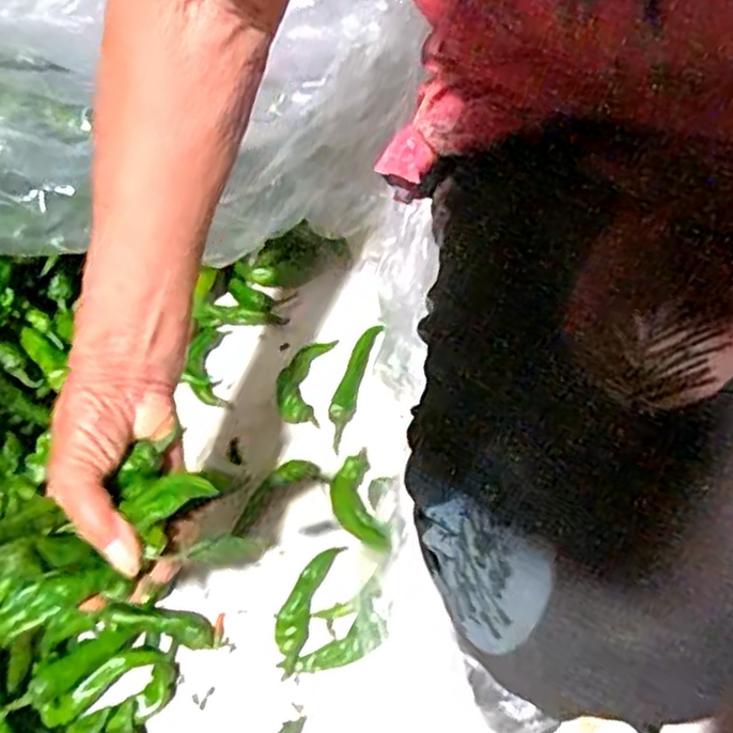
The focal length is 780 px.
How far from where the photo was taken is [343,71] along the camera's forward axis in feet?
2.142

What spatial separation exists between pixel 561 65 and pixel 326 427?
42.1 centimetres

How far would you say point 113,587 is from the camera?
41.7 centimetres

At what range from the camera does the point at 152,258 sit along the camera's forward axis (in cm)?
41.9

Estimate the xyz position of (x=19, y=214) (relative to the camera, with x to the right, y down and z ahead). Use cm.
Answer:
(-25.6, -11.2, 57.0)

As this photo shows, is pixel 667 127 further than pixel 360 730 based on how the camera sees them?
No

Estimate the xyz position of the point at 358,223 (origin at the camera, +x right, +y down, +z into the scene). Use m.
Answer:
(-0.008, -0.134, 0.732)

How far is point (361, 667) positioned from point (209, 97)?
15.86 inches

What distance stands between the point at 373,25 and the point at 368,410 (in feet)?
1.056

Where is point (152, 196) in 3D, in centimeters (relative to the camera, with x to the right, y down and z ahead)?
(-11.3, -9.0, 40.9)

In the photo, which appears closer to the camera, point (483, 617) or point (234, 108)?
point (483, 617)

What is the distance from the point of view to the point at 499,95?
32.1 cm

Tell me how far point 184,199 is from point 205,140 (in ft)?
0.108

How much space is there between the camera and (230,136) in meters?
0.417

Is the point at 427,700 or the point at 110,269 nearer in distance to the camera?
the point at 110,269

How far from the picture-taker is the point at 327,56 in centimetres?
67.0

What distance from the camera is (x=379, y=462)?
2.117ft

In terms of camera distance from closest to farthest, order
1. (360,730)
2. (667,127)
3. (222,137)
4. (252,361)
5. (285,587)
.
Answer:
(667,127)
(222,137)
(360,730)
(285,587)
(252,361)

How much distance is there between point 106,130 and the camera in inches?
15.96

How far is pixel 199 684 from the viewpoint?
57.8 cm

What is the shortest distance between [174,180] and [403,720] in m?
0.397

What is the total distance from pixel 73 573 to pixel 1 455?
0.922 feet

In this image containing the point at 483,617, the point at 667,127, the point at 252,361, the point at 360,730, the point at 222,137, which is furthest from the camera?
the point at 252,361
